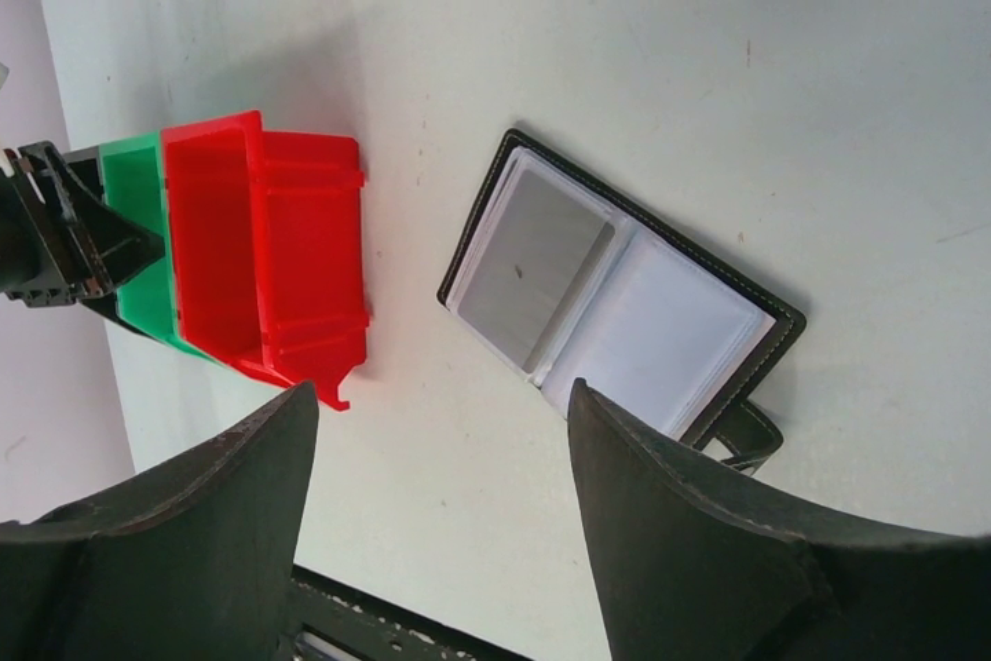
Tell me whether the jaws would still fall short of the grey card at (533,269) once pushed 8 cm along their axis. Yes
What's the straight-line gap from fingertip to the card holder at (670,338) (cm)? 14.4 cm
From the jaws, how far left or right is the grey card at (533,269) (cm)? Right 4.4 cm
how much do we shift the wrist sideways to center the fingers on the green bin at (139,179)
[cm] Left 24.9 cm
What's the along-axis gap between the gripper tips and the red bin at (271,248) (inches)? 6.4 in
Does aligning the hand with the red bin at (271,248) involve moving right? No
